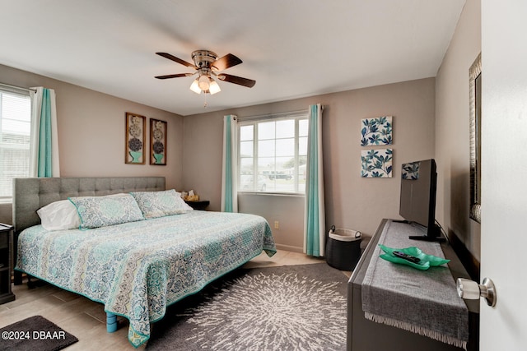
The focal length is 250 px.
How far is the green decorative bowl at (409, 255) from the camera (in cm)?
129.9
